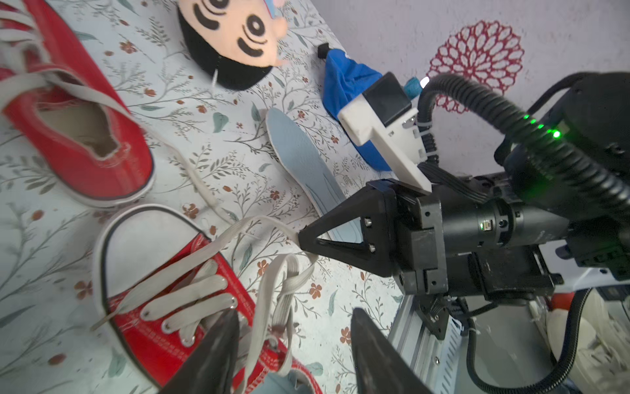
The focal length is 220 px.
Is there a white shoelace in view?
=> Yes
